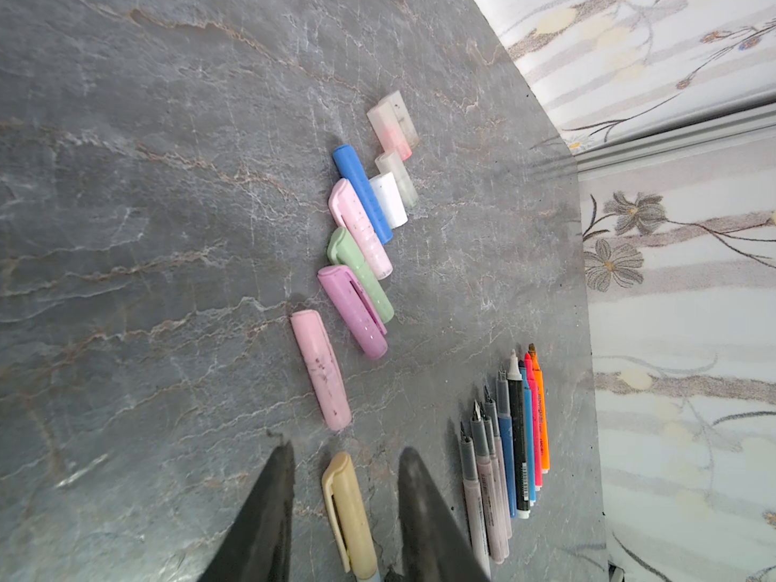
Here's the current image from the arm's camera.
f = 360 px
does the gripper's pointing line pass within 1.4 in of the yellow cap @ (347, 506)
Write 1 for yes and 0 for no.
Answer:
0
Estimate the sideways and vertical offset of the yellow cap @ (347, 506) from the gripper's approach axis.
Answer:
right 0.1 in; down 3.4 in
